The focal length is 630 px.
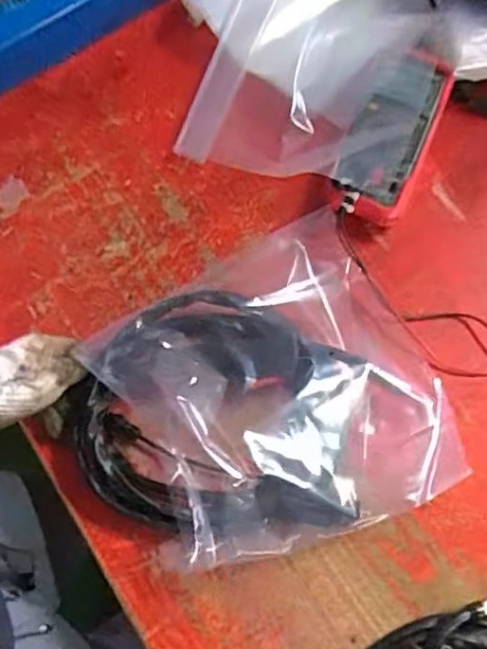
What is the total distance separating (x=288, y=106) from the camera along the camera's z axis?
0.760m

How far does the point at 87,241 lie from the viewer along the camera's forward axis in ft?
2.534

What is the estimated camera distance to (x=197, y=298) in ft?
2.297

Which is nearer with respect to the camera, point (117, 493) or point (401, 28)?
point (117, 493)

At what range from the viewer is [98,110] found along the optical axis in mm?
837

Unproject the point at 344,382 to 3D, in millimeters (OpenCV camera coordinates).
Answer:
(105, 61, 649)

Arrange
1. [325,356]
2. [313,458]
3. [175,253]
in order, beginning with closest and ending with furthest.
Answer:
[313,458] < [325,356] < [175,253]

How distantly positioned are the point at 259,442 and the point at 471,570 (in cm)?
26.4

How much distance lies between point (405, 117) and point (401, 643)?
556 millimetres

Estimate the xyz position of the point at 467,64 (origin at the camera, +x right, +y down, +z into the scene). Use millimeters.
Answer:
(256, -291, 759)

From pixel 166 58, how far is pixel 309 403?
0.473 metres

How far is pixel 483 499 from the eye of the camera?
2.115 feet

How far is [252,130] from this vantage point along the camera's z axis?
772mm

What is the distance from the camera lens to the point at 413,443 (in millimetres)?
628

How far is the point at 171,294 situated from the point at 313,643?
403mm

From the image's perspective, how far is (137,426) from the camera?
26.51 inches

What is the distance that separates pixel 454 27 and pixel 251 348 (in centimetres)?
42.1

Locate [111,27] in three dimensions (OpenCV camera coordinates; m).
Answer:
(-0.163, -0.363, 0.850)

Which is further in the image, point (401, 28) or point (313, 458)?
point (401, 28)

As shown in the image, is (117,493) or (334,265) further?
(334,265)

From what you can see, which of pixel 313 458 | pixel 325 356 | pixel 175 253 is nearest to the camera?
pixel 313 458

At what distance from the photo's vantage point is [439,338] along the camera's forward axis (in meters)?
0.699

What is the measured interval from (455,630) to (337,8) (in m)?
0.720
